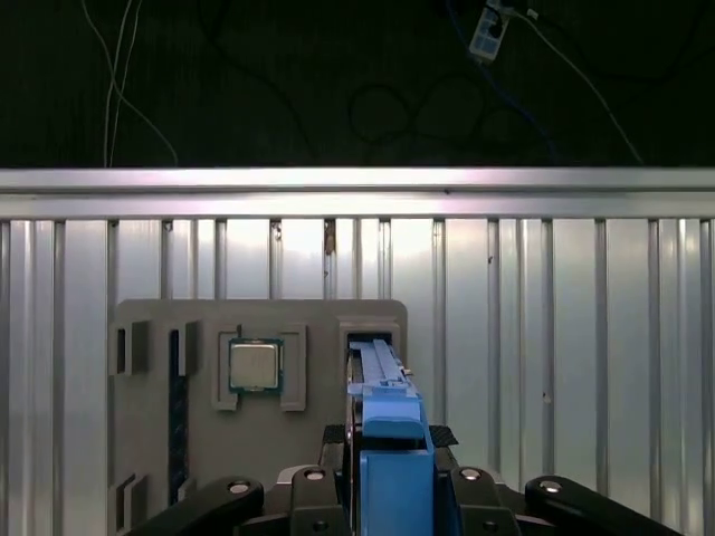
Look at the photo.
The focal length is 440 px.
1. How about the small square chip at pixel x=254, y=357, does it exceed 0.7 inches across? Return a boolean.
True
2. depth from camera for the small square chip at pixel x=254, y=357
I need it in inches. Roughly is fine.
12
